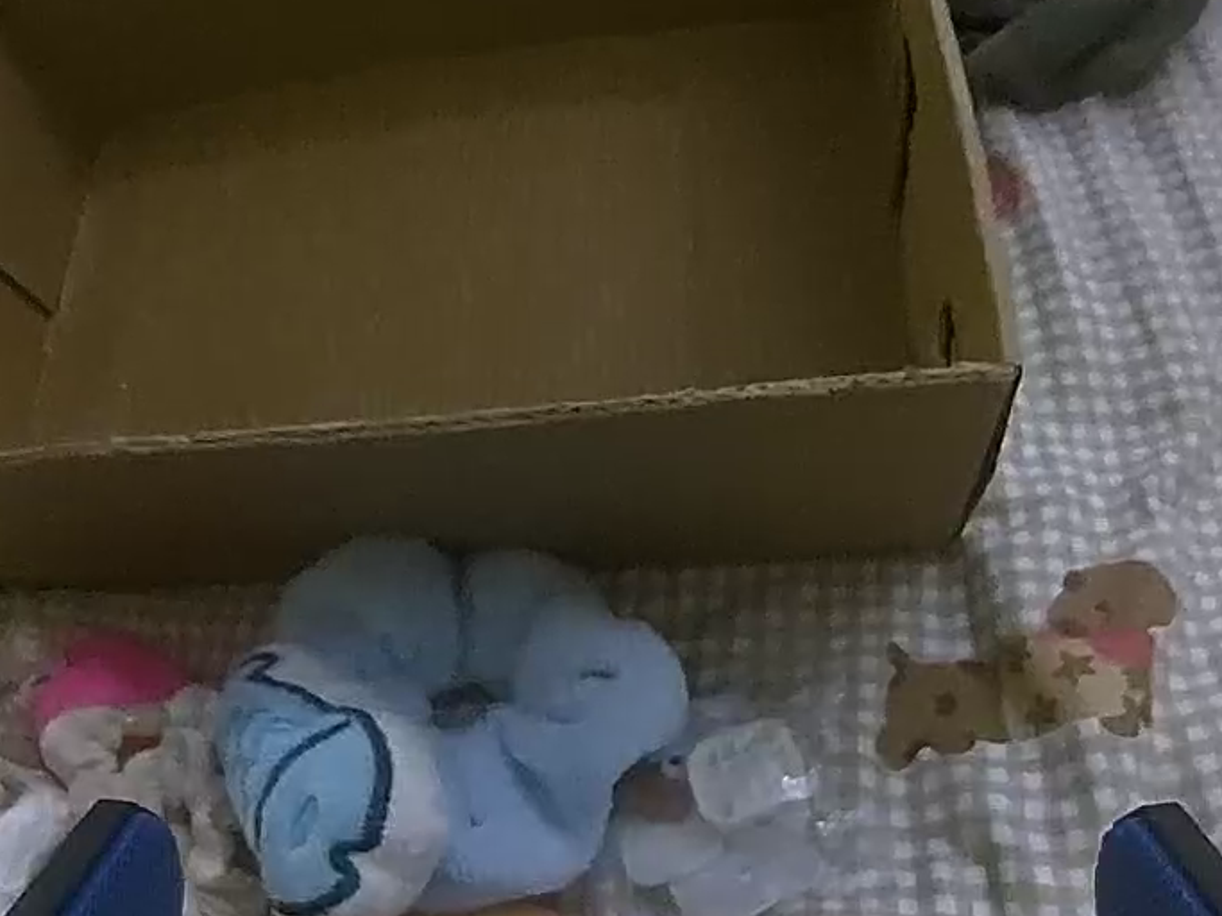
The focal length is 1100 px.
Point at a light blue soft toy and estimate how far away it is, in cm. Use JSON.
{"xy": [351, 718], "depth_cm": 19.4}
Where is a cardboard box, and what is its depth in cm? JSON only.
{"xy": [421, 97], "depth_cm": 33.8}
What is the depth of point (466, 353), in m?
0.299
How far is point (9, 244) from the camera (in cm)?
31.1
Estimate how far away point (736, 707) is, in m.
0.236
